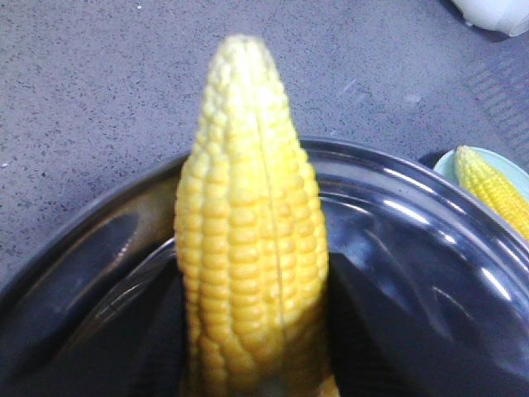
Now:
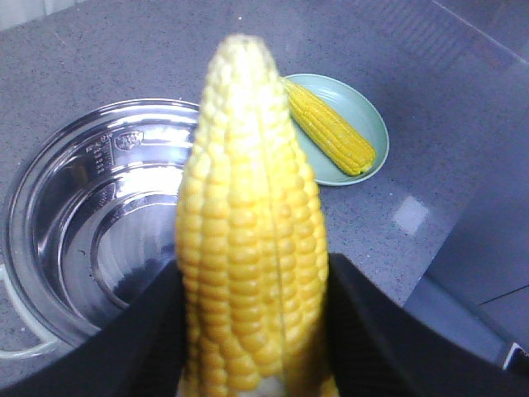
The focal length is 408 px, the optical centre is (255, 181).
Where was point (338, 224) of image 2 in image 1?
out of view
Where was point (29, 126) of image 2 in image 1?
[49, 97]
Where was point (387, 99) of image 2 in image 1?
out of view
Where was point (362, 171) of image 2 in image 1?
out of view
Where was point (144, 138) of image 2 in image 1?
hidden
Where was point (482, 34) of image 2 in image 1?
out of view
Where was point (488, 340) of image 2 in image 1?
out of view
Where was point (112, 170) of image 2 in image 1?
hidden
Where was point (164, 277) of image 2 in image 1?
on the gripper
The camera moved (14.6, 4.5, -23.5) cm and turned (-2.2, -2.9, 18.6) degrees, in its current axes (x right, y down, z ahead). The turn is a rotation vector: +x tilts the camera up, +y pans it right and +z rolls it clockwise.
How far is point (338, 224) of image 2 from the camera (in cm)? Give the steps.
Same point in image 1: out of view, so can't triangulate
Depth ≈ 53.0 cm
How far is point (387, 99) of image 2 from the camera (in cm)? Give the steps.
Same point in image 1: out of view, so can't triangulate
Depth ≈ 67.8 cm
